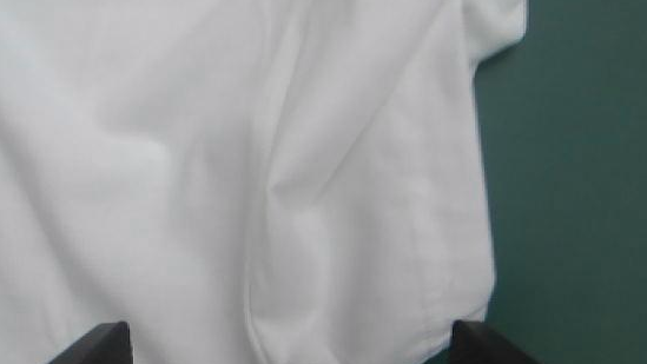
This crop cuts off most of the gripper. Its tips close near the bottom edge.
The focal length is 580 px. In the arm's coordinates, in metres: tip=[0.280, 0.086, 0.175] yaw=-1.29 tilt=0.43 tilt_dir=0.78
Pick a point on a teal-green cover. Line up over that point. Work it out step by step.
Teal-green cover: pixel (587, 192)
Going straight down, the gripper lands at: (335, 302)
Gap right in the picture ≈ 0.085 m
Gap up in the picture ≈ 0.041 m
Picture right, in the arm's axes = (cos(yaw), sin(yaw)) = (cos(-1.29), sin(-1.29)) = (0.277, -0.961)
Picture up, in the arm's axes = (-sin(yaw), cos(yaw)) = (0.961, 0.277)
Move = gap right · picture right + gap up · picture up = 0.085 · (0.277, -0.961) + 0.041 · (0.961, 0.277) = (0.063, -0.070) m
New position = tip + move = (0.280, 0.086) + (0.063, -0.070) = (0.343, 0.016) m
Distance to move = √(0.063² + (-0.070)²) = 0.094 m
Lined up to begin with (within 0.02 m)? 0.094 ≥ 0.02, so no
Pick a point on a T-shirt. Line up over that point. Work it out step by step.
T-shirt: pixel (139, 132)
Going straight down, the gripper lands at: (335, 302)
Gap right in the picture ≈ -0.078 m
Gap up in the picture ≈ 0.063 m
Picture right, in the arm's axes = (cos(yaw), sin(yaw)) = (cos(-1.29), sin(-1.29)) = (0.277, -0.961)
Picture up, in the arm's axes = (-sin(yaw), cos(yaw)) = (0.961, 0.277)
Move = gap right · picture right + gap up · picture up = -0.078 · (0.277, -0.961) + 0.063 · (0.961, 0.277) = (0.039, 0.092) m
New position = tip + move = (0.280, 0.086) + (0.039, 0.092) = (0.319, 0.178) m
Distance to move = √(0.039² + 0.092²) = 0.100 m
Lined up to begin with (within 0.02 m)? 0.100 ≥ 0.02, so no
